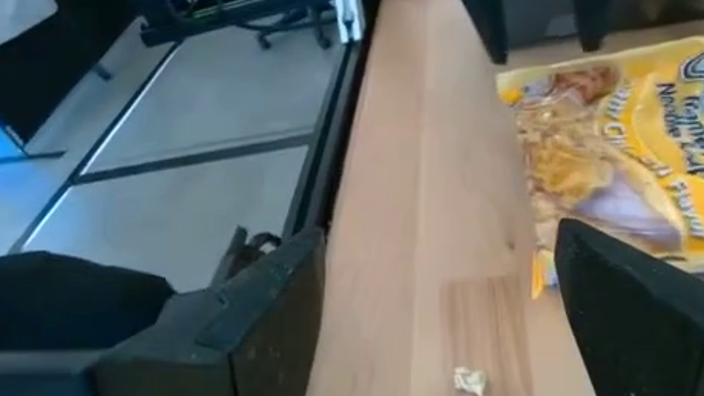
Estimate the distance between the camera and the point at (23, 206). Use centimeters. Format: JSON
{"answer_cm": 206.4}
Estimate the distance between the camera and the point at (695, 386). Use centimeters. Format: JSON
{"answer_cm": 6.3}
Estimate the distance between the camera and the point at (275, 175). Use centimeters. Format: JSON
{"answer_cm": 166.2}
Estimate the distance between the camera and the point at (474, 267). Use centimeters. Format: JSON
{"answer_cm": 22.8}
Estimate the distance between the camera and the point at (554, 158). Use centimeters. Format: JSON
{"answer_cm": 21.4}
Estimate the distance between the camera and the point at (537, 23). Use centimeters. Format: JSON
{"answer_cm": 33.0}
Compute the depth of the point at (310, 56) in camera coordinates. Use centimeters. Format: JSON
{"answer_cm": 224.3}
